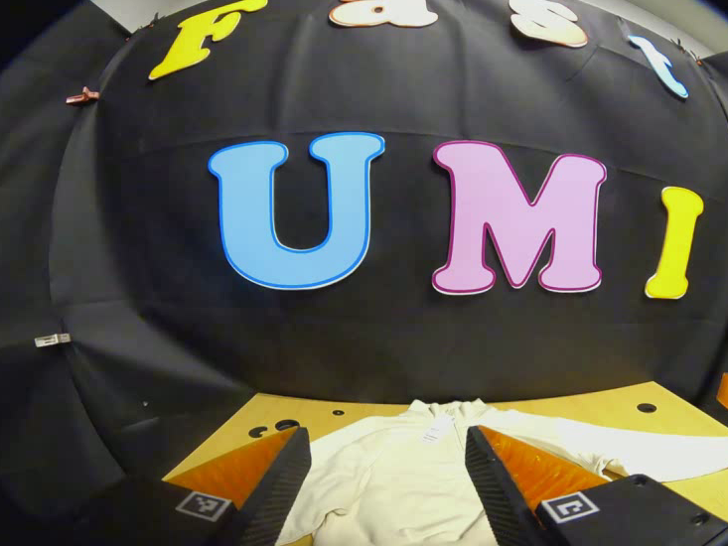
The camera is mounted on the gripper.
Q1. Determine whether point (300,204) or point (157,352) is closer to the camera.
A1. Point (300,204).

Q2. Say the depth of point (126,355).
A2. Roughly 24.5 inches.

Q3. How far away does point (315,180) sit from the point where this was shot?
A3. Roughly 21.9 inches.

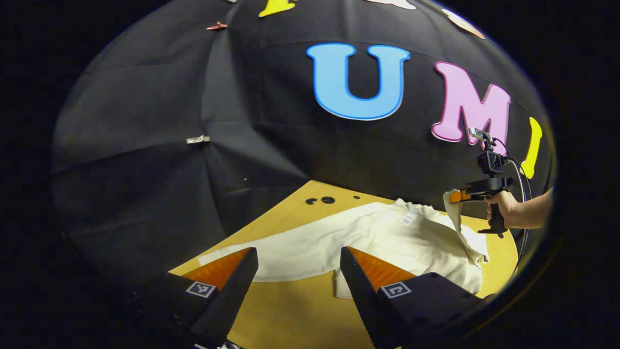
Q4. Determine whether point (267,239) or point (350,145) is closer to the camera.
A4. Point (267,239).

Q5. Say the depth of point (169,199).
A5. Roughly 21.0 inches.

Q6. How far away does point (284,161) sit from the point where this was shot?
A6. Roughly 31.1 inches.

